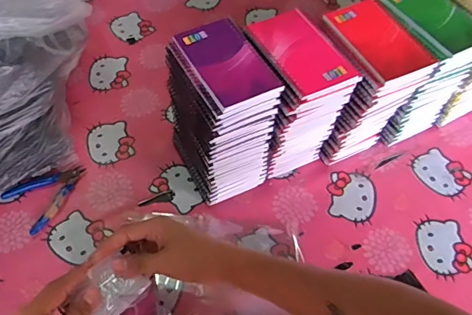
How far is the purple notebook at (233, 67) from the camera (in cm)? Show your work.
Opposite edges: (195, 28), (255, 104)
Actual size ≈ 11.6 cm
Size in pixels = sqrt((255 - 195)^2 + (104 - 28)^2) = 97 px
Focal length ≈ 450 px
Distance = focal length * actual size / size in pixels = 450 * 11.6 / 97 = 53.8 cm
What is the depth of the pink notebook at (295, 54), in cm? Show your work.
Opposite edges: (246, 27), (360, 79)
Actual size ≈ 15.5 cm
Size in pixels = sqrt((360 - 246)^2 + (79 - 27)^2) = 125 px
Distance = focal length * actual size / size in pixels = 450 * 15.5 / 125 = 55.8 cm
